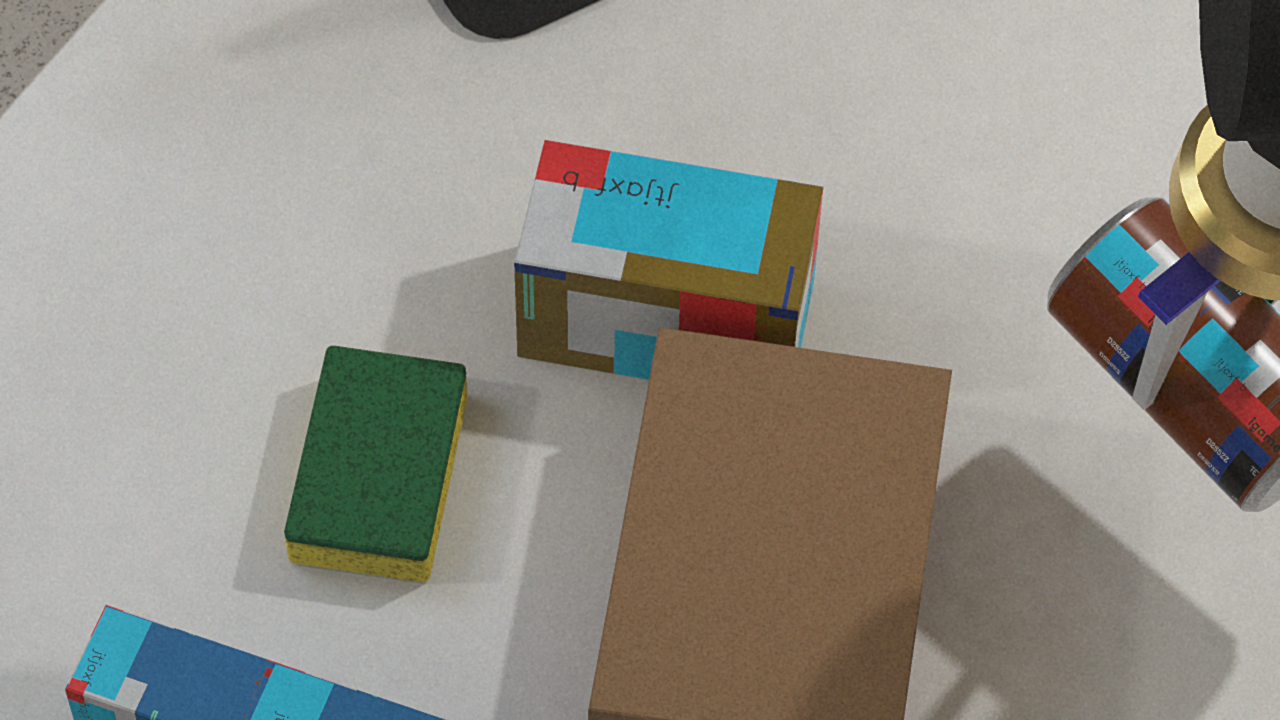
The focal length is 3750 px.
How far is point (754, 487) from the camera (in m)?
1.538
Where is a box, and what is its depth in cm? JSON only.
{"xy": [658, 257], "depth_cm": 157.8}
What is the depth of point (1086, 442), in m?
1.629
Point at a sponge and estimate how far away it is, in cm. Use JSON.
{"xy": [376, 464], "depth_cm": 158.9}
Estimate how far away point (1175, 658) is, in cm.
157.7
